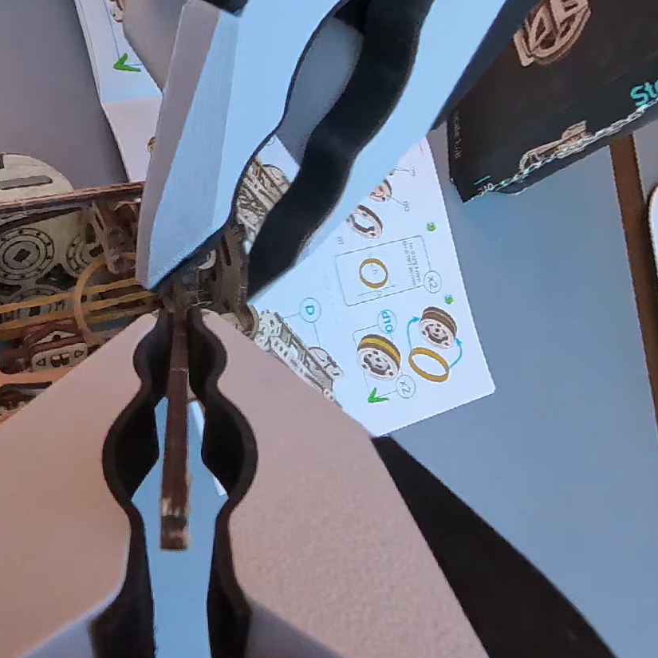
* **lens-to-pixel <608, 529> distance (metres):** 0.330
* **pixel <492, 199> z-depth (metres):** 0.334
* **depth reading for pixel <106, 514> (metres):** 0.076
